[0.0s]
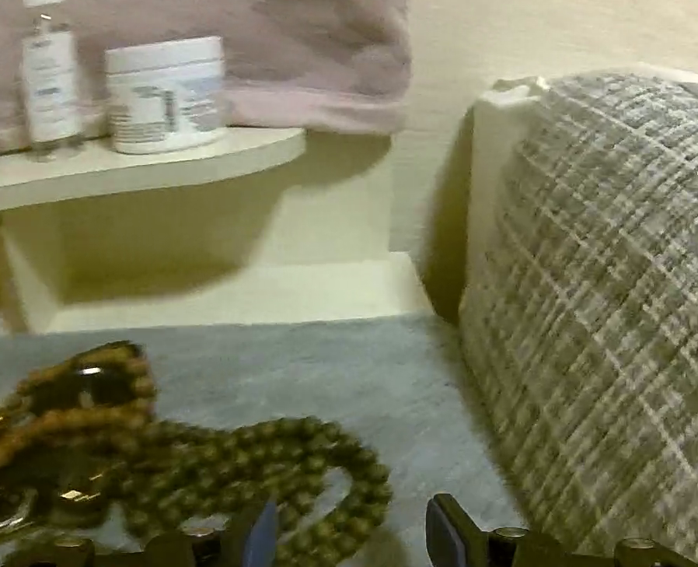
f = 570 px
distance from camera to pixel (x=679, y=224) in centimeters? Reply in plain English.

As far as I can tell, pixel (x=679, y=224) is 15.7 cm from the camera.

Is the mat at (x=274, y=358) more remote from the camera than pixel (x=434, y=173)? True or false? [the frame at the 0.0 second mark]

False.

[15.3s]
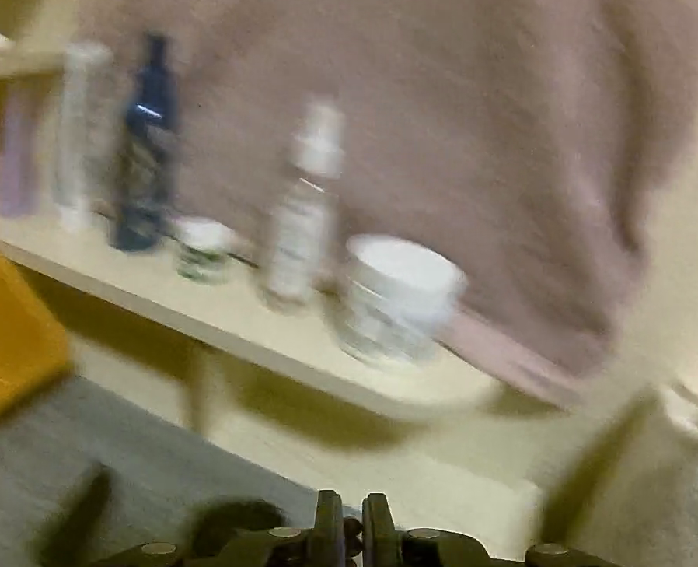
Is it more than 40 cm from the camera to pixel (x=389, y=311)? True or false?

False.

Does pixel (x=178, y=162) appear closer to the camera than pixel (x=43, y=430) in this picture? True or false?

False.

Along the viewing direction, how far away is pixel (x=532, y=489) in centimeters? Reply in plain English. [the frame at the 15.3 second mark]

From the lens, pixel (x=532, y=489) is about 40.1 cm away.

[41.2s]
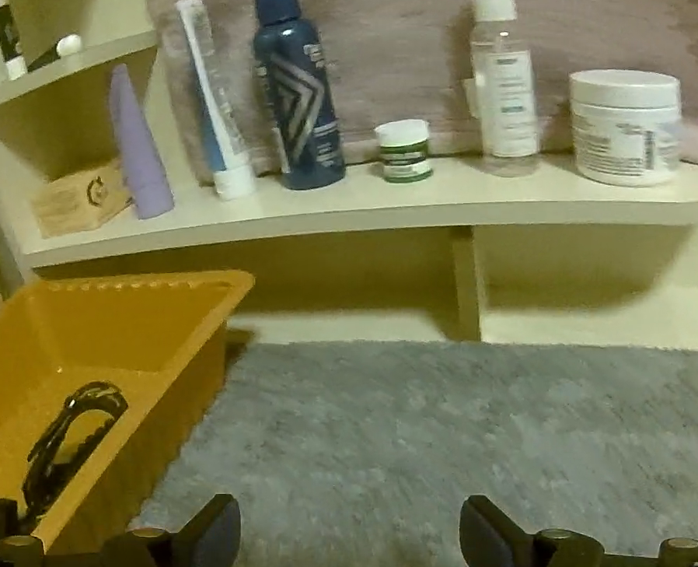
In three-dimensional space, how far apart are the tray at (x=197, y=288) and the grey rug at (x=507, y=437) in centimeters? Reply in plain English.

A straight line from the tray at (x=197, y=288) to the grey rug at (x=507, y=437) would be 20.3 cm long.

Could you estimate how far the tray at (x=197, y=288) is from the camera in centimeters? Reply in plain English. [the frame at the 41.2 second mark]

As far as I can tell, the tray at (x=197, y=288) is 35.0 cm from the camera.

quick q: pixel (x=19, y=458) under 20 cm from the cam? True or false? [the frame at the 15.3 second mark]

False.

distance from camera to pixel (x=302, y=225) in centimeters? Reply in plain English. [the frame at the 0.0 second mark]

From the lens, pixel (x=302, y=225) is about 37.4 cm away.

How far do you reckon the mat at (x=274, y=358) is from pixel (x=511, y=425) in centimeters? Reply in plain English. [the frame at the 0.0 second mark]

The actual distance between the mat at (x=274, y=358) and pixel (x=511, y=425) is close to 11.8 cm.

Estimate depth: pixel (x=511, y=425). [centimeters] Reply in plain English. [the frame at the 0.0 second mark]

The camera sees pixel (x=511, y=425) at a depth of 20.7 cm.

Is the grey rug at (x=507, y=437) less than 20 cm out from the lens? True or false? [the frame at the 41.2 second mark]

False.

